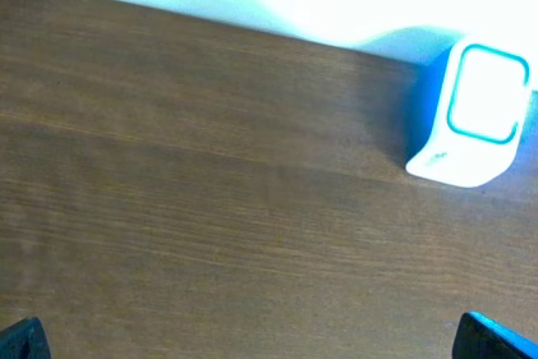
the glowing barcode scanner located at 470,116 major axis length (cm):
13.8
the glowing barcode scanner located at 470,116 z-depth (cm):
38.3
